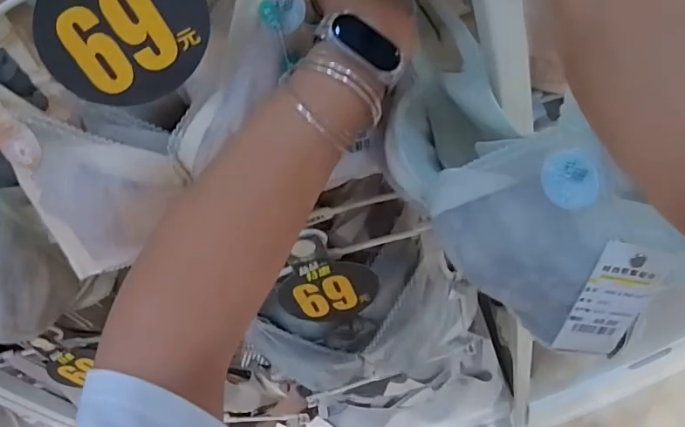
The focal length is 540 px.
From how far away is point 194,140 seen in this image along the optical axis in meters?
0.327

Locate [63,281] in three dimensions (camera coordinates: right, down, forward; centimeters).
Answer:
(-26.2, 6.4, 45.6)

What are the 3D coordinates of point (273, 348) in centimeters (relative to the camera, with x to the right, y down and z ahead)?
(-7.4, 14.5, 56.0)

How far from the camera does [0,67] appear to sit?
42.1cm

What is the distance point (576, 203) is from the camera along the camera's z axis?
243 mm

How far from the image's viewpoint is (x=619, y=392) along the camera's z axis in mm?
1260

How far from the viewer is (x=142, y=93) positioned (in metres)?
0.292

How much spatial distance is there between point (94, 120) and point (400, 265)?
34.2 cm

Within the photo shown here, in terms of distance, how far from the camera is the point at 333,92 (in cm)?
30.2

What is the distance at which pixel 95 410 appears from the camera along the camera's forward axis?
0.235m

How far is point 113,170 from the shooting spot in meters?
0.316

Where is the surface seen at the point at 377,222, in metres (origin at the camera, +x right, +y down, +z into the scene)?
(0.042, 0.011, 0.635)

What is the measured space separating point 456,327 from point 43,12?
1.922 ft

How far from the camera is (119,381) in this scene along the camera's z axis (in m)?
0.244
